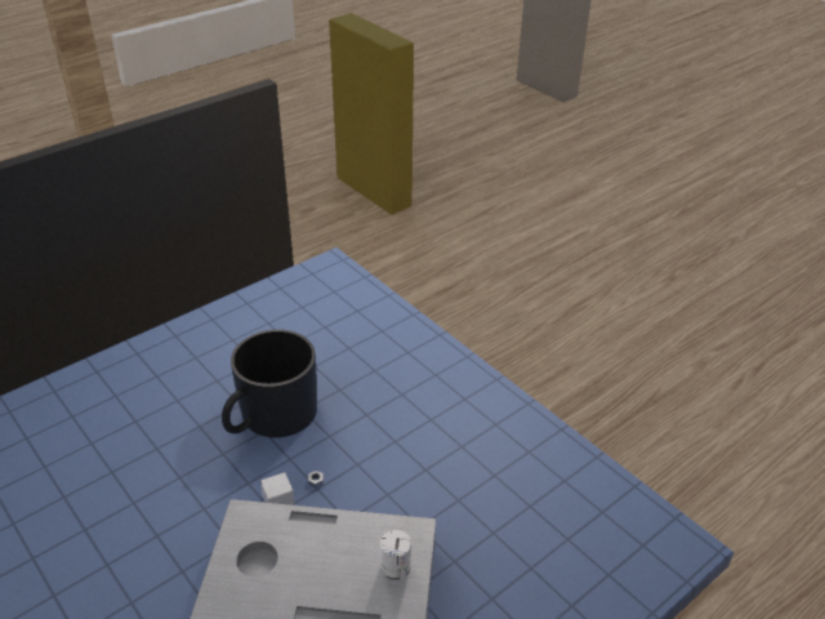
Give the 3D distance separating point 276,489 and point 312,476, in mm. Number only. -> 55
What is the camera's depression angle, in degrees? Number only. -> 39
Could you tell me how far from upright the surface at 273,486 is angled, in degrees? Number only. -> 90
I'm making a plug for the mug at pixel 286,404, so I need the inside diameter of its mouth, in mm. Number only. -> 90
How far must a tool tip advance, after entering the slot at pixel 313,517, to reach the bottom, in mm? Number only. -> 5
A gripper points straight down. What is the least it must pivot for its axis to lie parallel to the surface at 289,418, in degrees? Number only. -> 3
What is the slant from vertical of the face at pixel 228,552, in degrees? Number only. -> 90
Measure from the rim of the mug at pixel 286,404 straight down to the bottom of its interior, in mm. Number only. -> 82
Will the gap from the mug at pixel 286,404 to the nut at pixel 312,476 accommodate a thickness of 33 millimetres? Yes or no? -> yes
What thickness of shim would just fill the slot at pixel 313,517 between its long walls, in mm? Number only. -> 12
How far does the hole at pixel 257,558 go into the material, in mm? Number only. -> 14
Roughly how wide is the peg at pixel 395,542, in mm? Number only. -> 29
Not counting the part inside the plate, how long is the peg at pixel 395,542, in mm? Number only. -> 38
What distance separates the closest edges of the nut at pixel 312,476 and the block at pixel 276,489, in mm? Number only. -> 23
